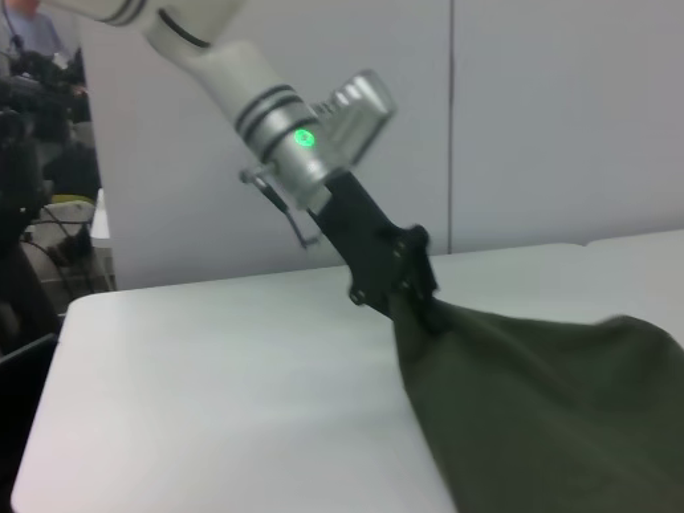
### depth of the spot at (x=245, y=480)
Approximately 53.4 centimeters

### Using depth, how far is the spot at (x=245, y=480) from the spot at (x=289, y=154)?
Approximately 23.5 centimeters

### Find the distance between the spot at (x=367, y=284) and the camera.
Approximately 62.4 centimeters

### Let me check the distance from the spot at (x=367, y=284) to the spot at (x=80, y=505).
Approximately 25.5 centimeters

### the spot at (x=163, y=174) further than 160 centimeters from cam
No

